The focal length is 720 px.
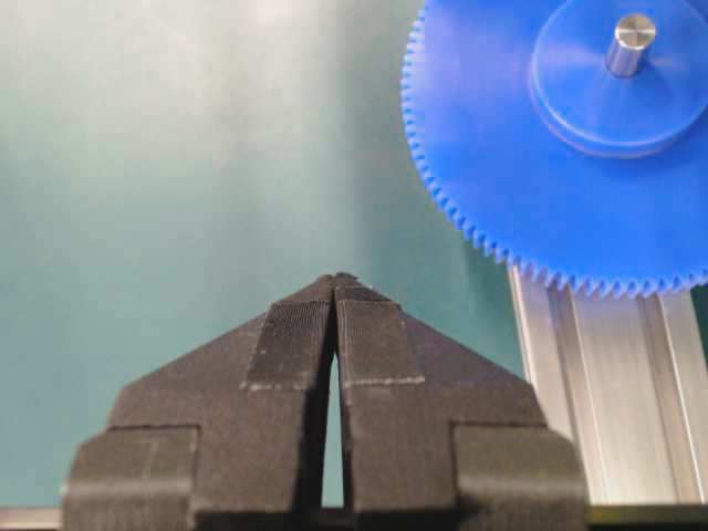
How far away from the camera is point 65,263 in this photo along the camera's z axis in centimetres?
32.3

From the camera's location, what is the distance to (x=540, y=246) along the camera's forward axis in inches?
9.35

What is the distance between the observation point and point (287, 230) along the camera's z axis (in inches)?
12.10

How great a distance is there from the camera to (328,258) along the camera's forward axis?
0.301 meters

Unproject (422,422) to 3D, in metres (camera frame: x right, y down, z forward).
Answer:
(0.009, 0.018, 0.088)

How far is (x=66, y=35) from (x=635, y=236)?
11.00 inches

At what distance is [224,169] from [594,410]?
18.3 cm

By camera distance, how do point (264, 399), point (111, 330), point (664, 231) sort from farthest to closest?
point (111, 330)
point (664, 231)
point (264, 399)

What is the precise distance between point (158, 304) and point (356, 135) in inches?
4.43

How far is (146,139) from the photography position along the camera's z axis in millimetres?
329

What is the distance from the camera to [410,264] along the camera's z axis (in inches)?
11.59

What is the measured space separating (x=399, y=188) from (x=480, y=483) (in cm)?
23.1

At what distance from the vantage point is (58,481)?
0.300 metres

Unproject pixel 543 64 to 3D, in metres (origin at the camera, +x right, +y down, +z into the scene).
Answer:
(0.066, -0.072, 0.243)

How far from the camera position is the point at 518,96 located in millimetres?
249

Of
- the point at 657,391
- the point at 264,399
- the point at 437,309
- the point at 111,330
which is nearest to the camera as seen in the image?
the point at 264,399

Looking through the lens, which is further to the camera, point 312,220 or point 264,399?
point 312,220

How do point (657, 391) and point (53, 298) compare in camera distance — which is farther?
point (53, 298)

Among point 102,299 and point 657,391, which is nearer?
point 657,391

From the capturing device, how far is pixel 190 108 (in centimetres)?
32.9

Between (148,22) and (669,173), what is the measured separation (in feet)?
0.803

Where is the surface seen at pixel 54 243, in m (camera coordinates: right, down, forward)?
(-0.134, -0.015, 0.326)

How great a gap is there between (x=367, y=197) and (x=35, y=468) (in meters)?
0.181
